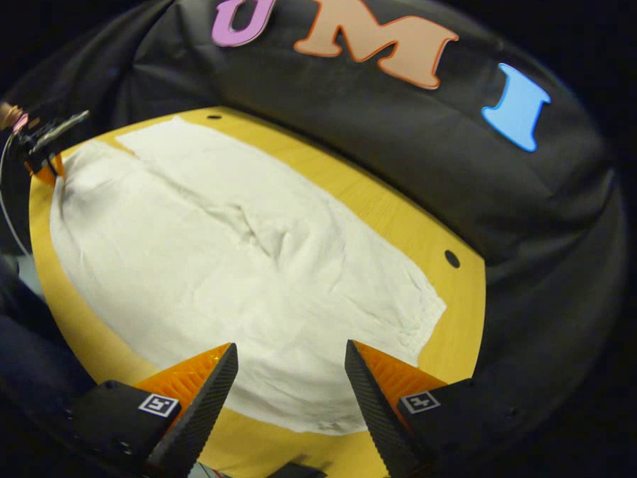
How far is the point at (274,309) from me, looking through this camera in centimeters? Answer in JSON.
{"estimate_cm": 24.8}

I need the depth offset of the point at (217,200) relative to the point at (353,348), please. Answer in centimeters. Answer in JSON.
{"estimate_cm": 19.7}

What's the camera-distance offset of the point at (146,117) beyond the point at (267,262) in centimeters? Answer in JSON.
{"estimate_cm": 20.1}

